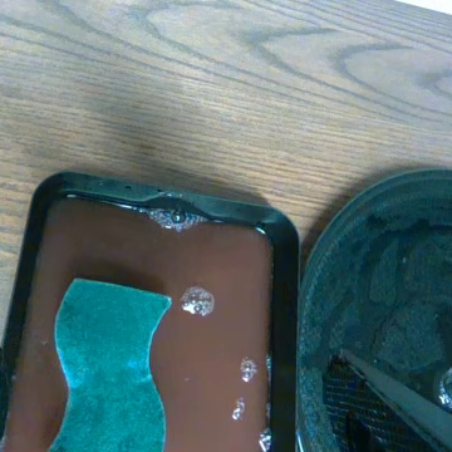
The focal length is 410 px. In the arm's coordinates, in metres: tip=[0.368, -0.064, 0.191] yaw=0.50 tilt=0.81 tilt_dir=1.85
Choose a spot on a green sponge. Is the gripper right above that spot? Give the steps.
Green sponge: at (109, 314)
Spot straight below the gripper: (104, 365)
Offset right in the image ≈ 0.001 m
Offset up in the image ≈ 0.031 m
Image right, in the arm's axes = (cos(yaw), sin(yaw)) = (cos(0.50), sin(0.50)) = (0.878, 0.479)
Image up, in the arm's axes = (-sin(yaw), cos(yaw)) = (-0.479, 0.878)
Move = offset right × image right + offset up × image up = 0.001 × (0.878, 0.479) + 0.031 × (-0.479, 0.878) = (-0.014, 0.028) m
Target = tip + move = (0.368, -0.064) + (-0.014, 0.028) = (0.354, -0.036) m
Length of the move = √((-0.014)² + 0.028²) = 0.031 m
Lined up (within 0.02 m)? 0.031 ≥ 0.02, so no
